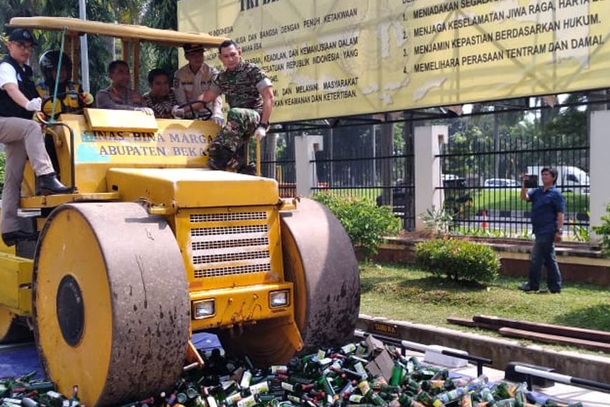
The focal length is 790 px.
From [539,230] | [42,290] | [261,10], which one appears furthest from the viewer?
[261,10]

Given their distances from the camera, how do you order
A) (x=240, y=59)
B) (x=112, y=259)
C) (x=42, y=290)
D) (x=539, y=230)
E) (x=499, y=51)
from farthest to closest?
(x=499, y=51), (x=539, y=230), (x=240, y=59), (x=42, y=290), (x=112, y=259)

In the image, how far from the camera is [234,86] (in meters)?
7.58

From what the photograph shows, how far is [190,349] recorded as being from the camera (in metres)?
5.95

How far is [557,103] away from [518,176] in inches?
50.7

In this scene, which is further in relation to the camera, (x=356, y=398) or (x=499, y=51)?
(x=499, y=51)

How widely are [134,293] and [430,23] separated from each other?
369 inches

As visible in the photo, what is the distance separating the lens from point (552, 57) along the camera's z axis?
11.6m

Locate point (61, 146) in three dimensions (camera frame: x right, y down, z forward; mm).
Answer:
(-2134, -500, 7035)

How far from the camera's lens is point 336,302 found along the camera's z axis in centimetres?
650

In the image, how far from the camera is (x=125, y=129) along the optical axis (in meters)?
7.12

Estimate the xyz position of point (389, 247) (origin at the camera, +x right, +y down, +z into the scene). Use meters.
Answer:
(1.45, 0.75, 13.54)

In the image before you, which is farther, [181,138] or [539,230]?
[539,230]

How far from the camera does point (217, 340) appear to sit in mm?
8549

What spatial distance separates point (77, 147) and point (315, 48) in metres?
9.68

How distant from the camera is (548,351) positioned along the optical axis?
7.18m

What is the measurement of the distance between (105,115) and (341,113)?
28.5ft

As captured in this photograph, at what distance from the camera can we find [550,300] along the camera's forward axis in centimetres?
973

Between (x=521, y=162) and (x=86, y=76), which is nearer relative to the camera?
(x=521, y=162)

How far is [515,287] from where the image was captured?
10842 mm

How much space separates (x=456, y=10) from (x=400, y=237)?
12.9ft

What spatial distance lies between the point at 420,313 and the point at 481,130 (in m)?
59.7

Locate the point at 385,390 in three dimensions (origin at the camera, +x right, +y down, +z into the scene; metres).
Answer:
(0.60, 1.39, 5.82)
